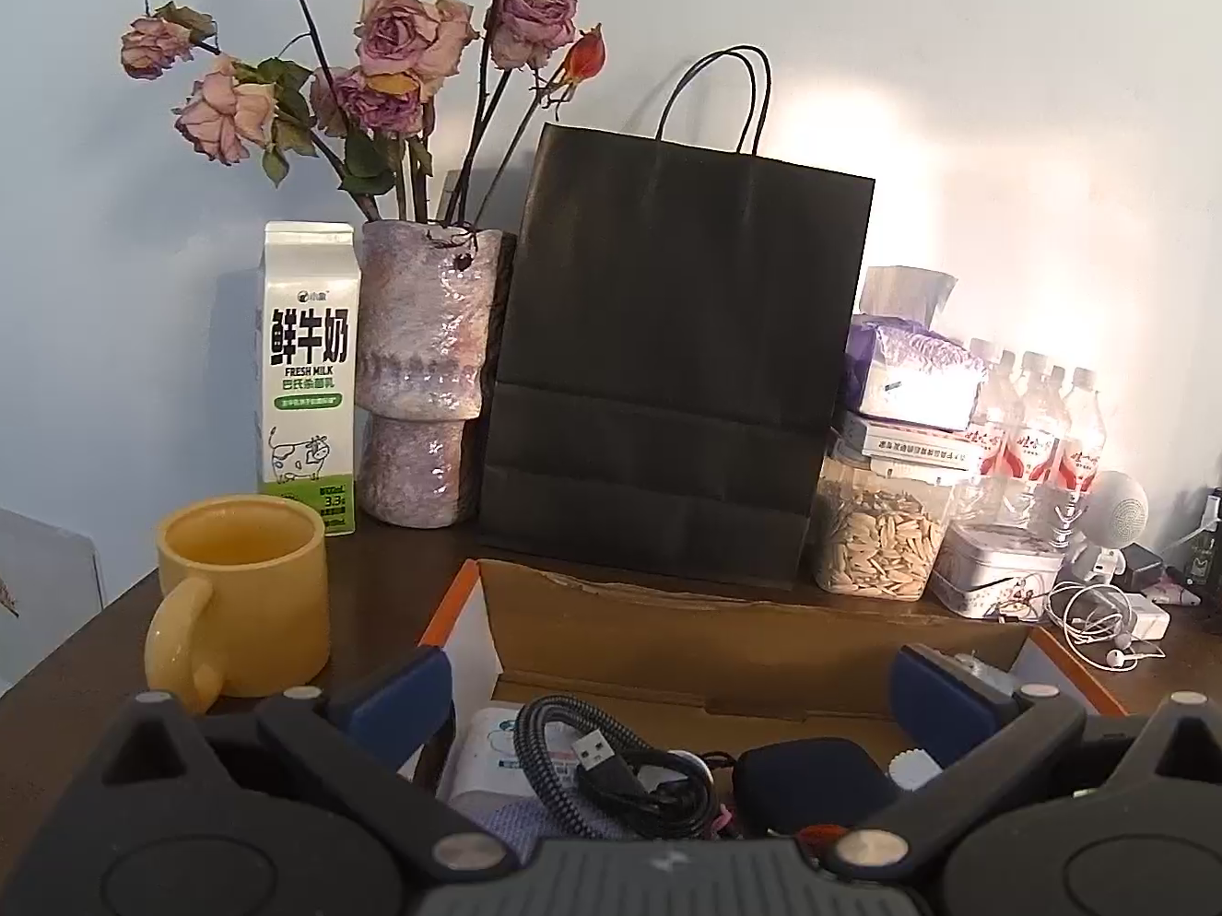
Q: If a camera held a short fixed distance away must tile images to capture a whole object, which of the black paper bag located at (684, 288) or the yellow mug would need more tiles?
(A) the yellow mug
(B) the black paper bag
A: (B)
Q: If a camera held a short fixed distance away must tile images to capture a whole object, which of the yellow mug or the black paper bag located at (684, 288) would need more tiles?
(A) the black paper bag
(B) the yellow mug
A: (A)
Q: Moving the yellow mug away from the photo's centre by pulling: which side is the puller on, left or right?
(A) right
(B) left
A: (B)
